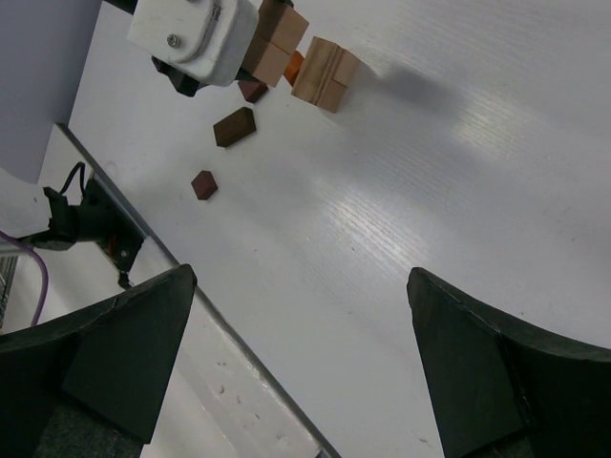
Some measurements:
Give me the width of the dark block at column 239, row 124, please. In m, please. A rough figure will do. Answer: 0.03 metres
